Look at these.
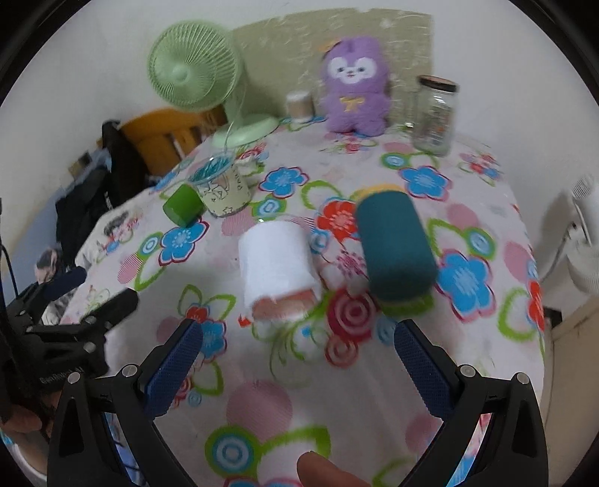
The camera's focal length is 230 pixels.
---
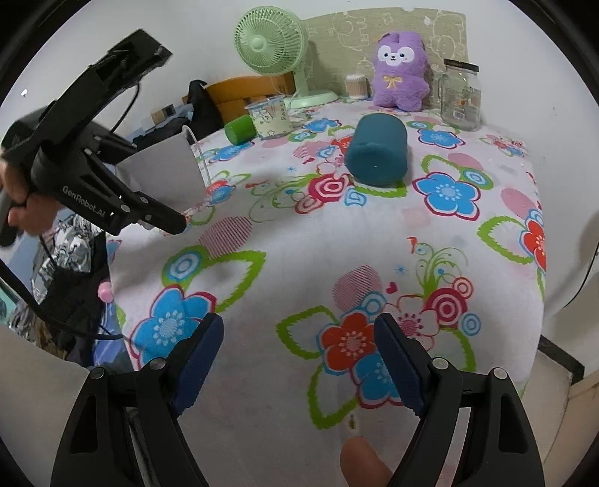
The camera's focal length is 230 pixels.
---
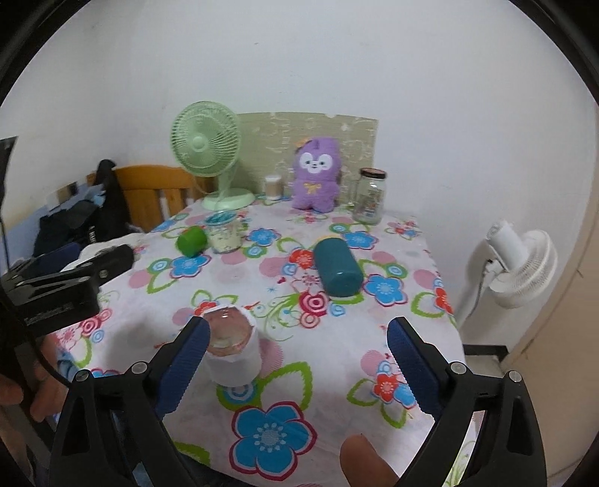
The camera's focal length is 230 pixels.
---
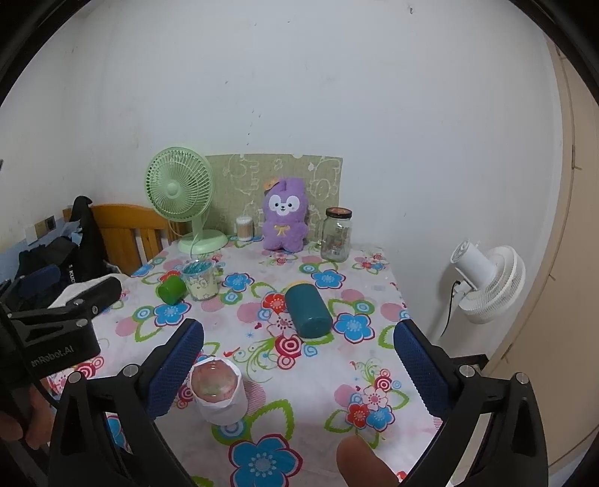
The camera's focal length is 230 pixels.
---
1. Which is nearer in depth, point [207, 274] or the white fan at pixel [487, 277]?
point [207, 274]
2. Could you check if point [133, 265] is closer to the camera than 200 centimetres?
yes
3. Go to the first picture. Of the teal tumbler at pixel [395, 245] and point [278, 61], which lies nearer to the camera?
the teal tumbler at pixel [395, 245]
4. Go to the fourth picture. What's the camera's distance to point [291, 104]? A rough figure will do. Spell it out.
sixty centimetres
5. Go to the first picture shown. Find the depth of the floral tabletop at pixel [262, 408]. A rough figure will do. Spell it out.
sixteen centimetres
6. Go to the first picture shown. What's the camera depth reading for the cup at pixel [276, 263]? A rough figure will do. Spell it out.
seventeen centimetres
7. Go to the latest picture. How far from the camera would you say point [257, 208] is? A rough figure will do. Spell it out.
seventy-six centimetres
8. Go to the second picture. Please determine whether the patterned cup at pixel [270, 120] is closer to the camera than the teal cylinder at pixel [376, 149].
no
